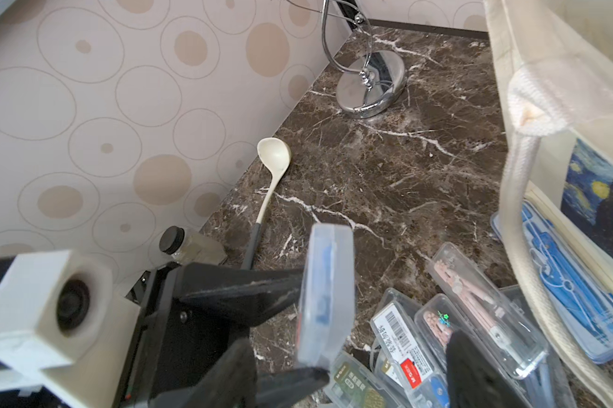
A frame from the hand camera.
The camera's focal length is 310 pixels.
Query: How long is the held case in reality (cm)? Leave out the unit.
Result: 6.2
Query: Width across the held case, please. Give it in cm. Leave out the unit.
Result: 2.1
